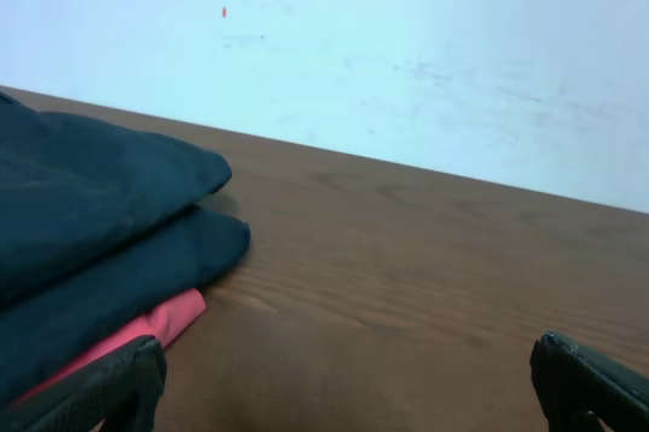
lateral correction for the navy garment seen at column 23, row 342	Left.
